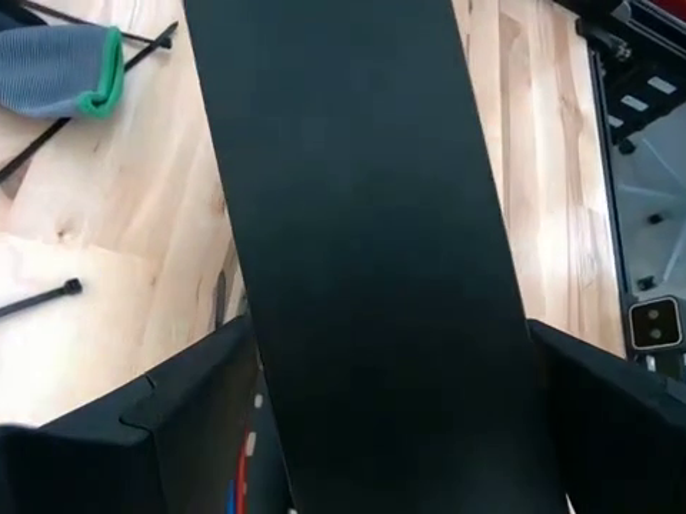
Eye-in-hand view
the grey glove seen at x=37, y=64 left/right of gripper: Left.
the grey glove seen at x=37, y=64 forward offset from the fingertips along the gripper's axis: 8.2 in.
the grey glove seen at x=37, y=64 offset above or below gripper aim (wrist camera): Up: 2.9 in.
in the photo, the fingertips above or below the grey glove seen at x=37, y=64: Below.
